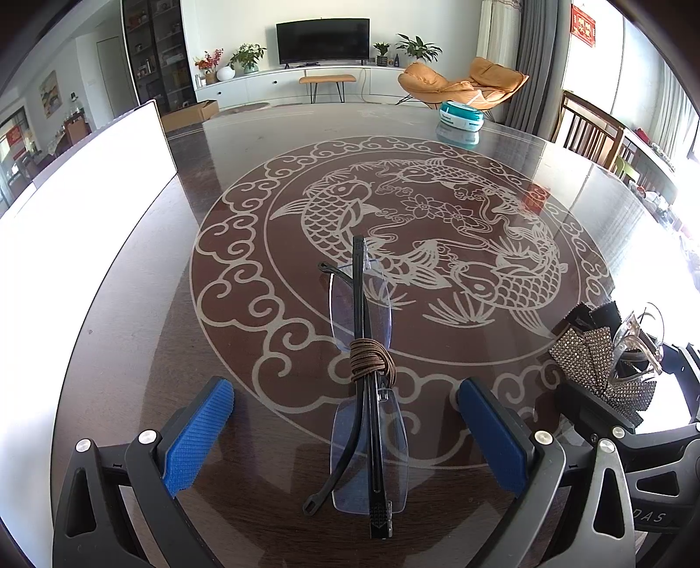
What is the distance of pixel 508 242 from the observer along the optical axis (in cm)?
17.1

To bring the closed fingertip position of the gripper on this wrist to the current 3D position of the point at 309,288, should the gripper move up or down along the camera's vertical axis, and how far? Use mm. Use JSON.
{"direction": "up", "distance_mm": 43}

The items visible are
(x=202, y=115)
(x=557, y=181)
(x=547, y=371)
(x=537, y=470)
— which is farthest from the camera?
(x=202, y=115)

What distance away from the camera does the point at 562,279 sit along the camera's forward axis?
151 mm

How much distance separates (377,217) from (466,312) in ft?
0.296

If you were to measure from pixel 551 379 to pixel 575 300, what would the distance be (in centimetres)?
7.5

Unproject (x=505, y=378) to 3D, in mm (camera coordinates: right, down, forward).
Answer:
(81, 37, 115)

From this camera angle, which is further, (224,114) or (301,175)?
(224,114)

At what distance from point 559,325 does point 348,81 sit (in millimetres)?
2475

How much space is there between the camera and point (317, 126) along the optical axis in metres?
0.304

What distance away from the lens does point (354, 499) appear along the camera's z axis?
0.087 meters

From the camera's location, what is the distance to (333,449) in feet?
0.327

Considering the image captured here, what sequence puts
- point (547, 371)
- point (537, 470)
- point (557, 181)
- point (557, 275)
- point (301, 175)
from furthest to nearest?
point (557, 181)
point (301, 175)
point (557, 275)
point (547, 371)
point (537, 470)

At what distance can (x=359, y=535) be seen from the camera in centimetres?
7.8

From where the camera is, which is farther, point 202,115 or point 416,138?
point 202,115

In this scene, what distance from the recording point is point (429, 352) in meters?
0.124

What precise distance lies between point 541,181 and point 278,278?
332 mm

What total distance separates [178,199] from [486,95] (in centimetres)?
199.5

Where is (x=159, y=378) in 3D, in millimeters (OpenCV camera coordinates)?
(-97, 39, 115)

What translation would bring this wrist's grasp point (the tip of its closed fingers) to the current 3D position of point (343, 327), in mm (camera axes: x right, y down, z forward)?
(1, -23, 2)

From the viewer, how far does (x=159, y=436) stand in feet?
0.207

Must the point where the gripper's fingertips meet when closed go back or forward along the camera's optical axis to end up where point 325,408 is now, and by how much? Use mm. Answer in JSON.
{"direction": "back", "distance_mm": 21}

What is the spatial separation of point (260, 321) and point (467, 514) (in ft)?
0.449

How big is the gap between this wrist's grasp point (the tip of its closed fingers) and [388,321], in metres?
0.035

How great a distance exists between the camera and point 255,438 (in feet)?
0.333

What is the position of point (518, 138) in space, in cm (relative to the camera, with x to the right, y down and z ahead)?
(32.0, -30.3, 34.5)

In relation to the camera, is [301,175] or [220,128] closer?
[301,175]
